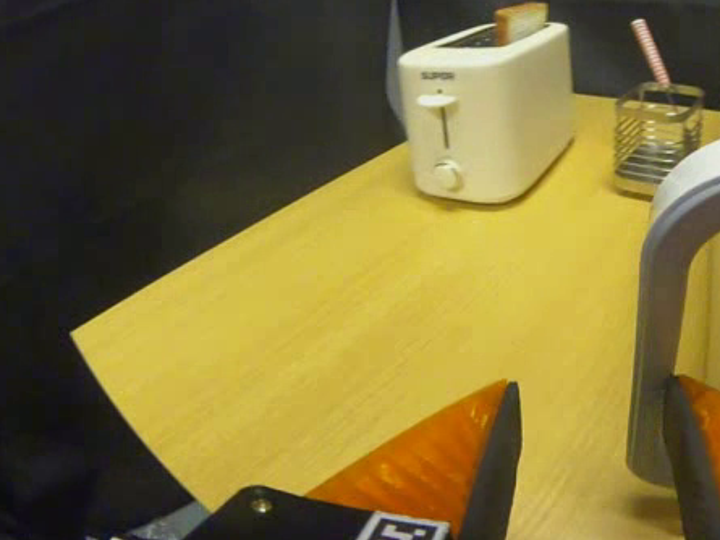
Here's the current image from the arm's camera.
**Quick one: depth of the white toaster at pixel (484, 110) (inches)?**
It's roughly 17.0 inches from the lens.

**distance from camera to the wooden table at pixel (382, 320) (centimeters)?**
Around 40.0 centimeters.

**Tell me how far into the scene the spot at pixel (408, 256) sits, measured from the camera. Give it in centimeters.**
46.7 centimeters.

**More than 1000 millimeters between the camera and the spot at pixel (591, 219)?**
No.

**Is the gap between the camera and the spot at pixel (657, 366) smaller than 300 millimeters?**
Yes.

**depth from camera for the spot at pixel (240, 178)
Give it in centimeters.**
Close to 85.3 centimeters.

